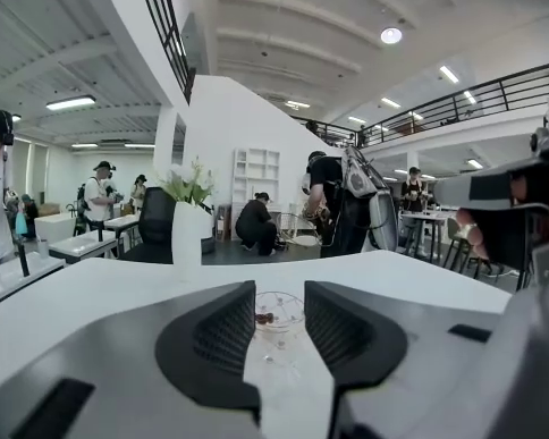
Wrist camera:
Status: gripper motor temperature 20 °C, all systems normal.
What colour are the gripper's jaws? The jaws are black.
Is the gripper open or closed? The gripper is open.
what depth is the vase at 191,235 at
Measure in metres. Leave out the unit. 0.42
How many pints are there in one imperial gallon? Eight pints
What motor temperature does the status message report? 20 °C
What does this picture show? A gripper's two dark jaws point across a white table holding a clear round dish, with several people working in a bright, high-ceilinged room behind it.
